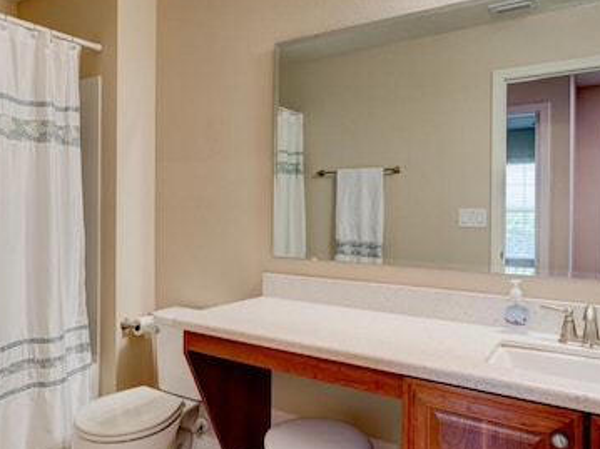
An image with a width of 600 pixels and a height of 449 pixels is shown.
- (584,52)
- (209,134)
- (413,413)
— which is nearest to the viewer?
(413,413)

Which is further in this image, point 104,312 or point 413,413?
point 104,312

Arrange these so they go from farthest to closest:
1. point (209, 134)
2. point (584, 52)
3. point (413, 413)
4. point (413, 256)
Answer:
point (209, 134)
point (413, 256)
point (584, 52)
point (413, 413)

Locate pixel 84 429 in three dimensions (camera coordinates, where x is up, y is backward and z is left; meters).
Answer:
(-0.74, -1.71, 0.78)

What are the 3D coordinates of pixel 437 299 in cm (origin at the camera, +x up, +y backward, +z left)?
(-25, -175, -46)

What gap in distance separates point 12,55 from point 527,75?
1960 millimetres

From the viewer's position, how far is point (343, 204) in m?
1.97

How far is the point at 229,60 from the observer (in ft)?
7.13

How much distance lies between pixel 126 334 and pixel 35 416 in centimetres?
50

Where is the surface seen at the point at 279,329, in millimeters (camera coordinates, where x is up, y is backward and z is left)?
(-326, -1546, 71)

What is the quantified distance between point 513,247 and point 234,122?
1230mm

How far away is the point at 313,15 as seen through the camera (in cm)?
197

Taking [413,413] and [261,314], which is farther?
[261,314]

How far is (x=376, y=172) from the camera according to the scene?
1.91 metres

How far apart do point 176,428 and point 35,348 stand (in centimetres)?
70

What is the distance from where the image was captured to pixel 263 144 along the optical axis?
6.92 ft

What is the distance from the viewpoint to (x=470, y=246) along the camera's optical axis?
1.74 meters

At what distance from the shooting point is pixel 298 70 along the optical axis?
2017mm

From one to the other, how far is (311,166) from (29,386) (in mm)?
1495

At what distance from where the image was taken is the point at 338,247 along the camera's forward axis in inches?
78.0

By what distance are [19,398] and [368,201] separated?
1.62 m

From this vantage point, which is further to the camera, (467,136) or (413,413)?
(467,136)

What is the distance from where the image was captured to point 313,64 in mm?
1984
